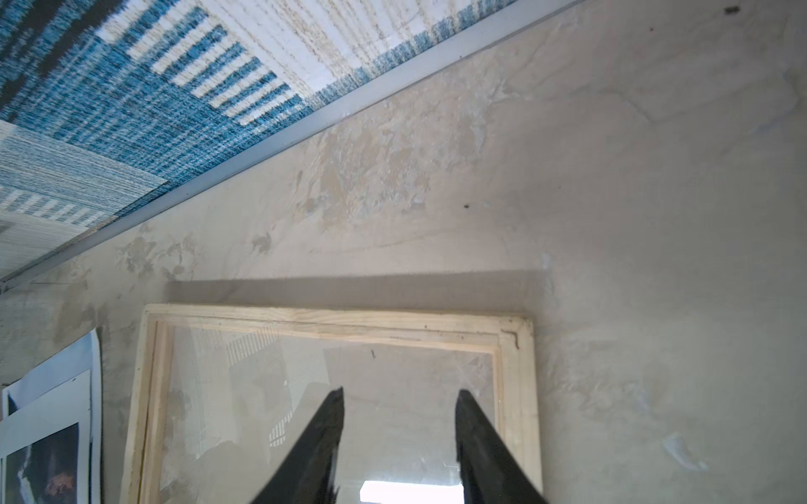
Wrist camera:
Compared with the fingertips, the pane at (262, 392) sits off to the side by 10.3 cm to the left.
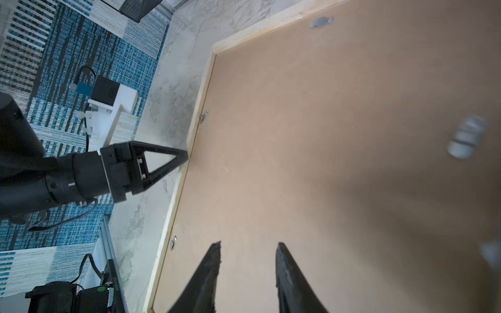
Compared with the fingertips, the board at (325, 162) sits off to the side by 7.2 cm to the right.
